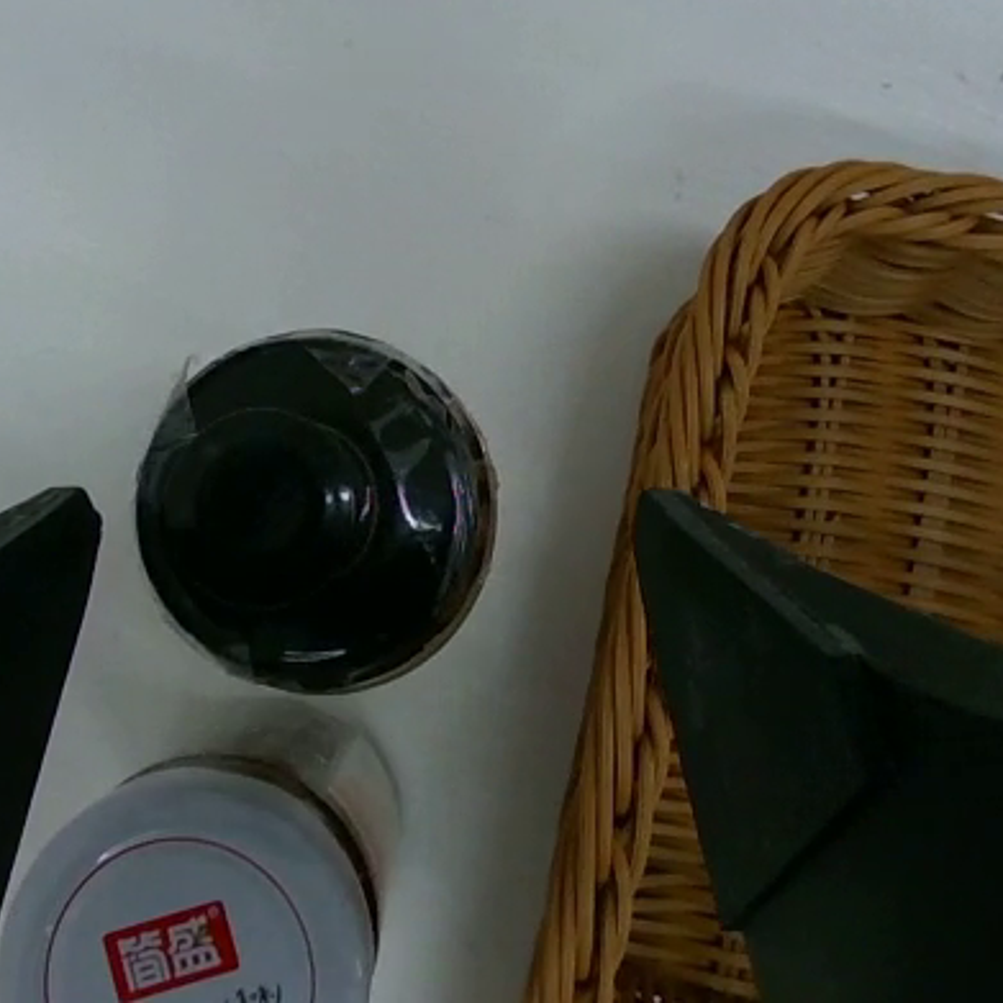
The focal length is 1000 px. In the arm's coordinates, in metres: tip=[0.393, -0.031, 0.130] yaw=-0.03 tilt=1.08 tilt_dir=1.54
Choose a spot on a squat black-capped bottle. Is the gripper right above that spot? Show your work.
Squat black-capped bottle: pixel (314, 511)
Going straight down, the gripper lands at: (360, 512)
Offset right in the picture ≈ -0.005 m
Offset up in the picture ≈ -0.001 m
Picture right, in the arm's axes = (cos(yaw), sin(yaw)) = (cos(-0.03), sin(-0.03)) = (1.000, -0.030)
Picture up, in the arm's axes = (-sin(yaw), cos(yaw)) = (0.030, 1.000)
Move = offset right * picture right + offset up * picture up = -0.005 * (1.000, -0.030) + (-0.001) * (0.030, 1.000) = (-0.005, -0.001) m
New position = tip + move = (0.393, -0.031) + (-0.005, -0.001) = (0.388, -0.032) m
Distance to move = sqrt((-0.005)^2 + (-0.001)^2) = 0.005 m
Lined up (within 0.02 m)? 0.005 < 0.02, so yes
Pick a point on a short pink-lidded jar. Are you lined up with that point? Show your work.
Short pink-lidded jar: pixel (185, 929)
Going straight down, the gripper lands at: (360, 512)
Offset right in the picture ≈ -0.029 m
Offset up in the picture ≈ -0.065 m
Picture right, in the arm's axes = (cos(yaw), sin(yaw)) = (cos(-0.03), sin(-0.03)) = (1.000, -0.030)
Picture up, in the arm's axes = (-sin(yaw), cos(yaw)) = (0.030, 1.000)
Move = offset right * picture right + offset up * picture up = -0.029 * (1.000, -0.030) + (-0.065) * (0.030, 1.000) = (-0.031, -0.064) m
New position = tip + move = (0.393, -0.031) + (-0.031, -0.064) = (0.362, -0.095) m
Distance to move = sqrt((-0.031)^2 + (-0.064)^2) = 0.071 m
Lined up (within 0.02 m)? 0.071 >= 0.02, so no
